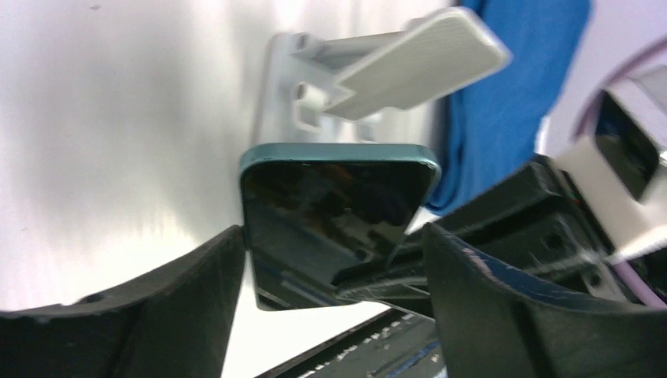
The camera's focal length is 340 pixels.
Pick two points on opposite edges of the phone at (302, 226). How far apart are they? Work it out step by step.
Actual size ≈ 6.8 cm
Edge pixels: (244, 226), (407, 226)
Size in the image = 407 - 244 = 163 px
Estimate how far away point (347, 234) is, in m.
0.145
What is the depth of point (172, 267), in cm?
9.7
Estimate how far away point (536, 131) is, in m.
0.523
